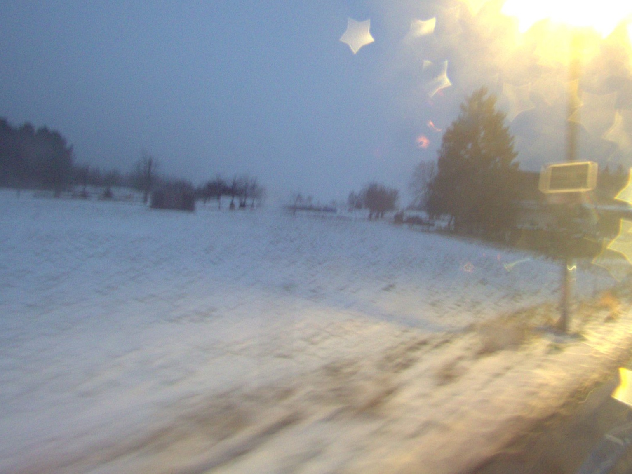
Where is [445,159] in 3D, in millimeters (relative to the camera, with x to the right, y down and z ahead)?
(16455, -9458, 53183)

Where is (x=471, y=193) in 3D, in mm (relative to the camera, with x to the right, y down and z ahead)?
(18559, -5018, 50154)

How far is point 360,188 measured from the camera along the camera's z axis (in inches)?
2982

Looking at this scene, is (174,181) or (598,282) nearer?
(598,282)

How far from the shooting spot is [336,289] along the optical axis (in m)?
11.2

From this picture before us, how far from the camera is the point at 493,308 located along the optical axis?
10657 mm

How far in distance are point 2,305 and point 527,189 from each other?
5775 cm

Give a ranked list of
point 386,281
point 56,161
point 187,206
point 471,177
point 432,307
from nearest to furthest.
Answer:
point 432,307 → point 386,281 → point 471,177 → point 187,206 → point 56,161

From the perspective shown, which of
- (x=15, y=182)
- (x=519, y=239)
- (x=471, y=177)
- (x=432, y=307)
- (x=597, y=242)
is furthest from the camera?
(x=15, y=182)

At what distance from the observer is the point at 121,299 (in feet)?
26.8

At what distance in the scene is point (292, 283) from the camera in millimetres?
11684

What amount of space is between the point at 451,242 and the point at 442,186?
21977 millimetres

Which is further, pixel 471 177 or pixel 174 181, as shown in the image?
pixel 174 181

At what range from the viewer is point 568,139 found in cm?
677

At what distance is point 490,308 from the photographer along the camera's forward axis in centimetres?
1052

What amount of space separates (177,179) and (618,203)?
191 feet

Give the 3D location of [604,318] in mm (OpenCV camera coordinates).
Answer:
(5449, 1496, 8138)

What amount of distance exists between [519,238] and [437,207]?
18099 millimetres

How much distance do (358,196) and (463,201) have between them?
29.9 metres

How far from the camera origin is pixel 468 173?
51.7 m

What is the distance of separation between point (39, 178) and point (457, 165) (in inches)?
2826

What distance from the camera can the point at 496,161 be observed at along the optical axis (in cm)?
5036

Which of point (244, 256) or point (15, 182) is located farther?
point (15, 182)
